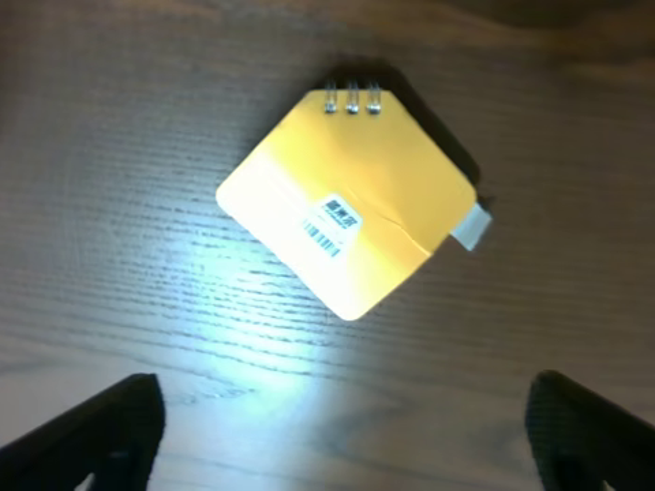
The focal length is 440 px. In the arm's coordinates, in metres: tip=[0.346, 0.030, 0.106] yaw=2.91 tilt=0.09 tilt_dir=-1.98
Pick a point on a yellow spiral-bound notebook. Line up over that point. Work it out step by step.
Yellow spiral-bound notebook: pixel (351, 195)
Spot straight below the gripper: (340, 255)
Gap right in the picture ≈ 0.004 m
Gap up in the picture ≈ 0.025 m
Picture right, in the arm's axes = (cos(yaw), sin(yaw)) = (cos(2.91), sin(2.91)) = (-0.973, 0.230)
Picture up, in the arm's axes = (-sin(yaw), cos(yaw)) = (-0.230, -0.973)
Move = gap right × picture right + gap up × picture up = 0.004 × (-0.973, 0.230) + 0.025 × (-0.230, -0.973) = (-0.010, -0.023) m
Target = tip + move = (0.346, 0.030) + (-0.010, -0.023) = (0.336, 0.007) m
Length of the move = √((-0.010)² + (-0.023)²) = 0.025 m
Already lined up (within 0.02 m)? 0.025 ≥ 0.02, so no
